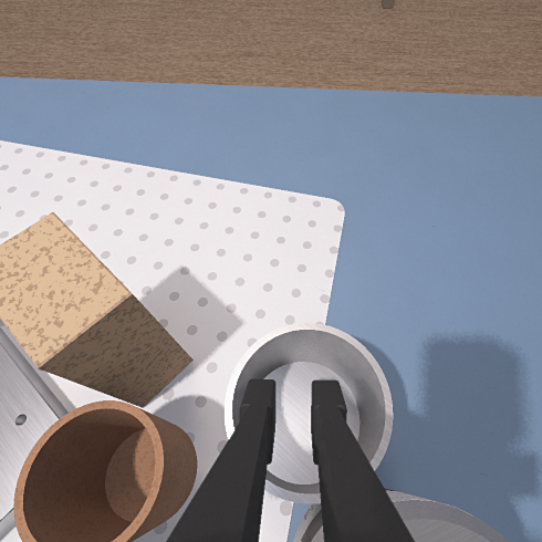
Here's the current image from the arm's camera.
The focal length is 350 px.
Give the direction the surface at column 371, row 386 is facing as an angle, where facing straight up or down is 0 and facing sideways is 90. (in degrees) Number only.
90

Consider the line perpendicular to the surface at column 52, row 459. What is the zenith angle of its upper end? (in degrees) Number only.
89

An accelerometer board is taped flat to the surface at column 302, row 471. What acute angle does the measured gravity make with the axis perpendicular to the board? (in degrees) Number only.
0

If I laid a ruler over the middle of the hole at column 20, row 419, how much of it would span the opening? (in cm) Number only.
0.6

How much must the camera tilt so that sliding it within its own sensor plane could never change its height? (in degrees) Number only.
29

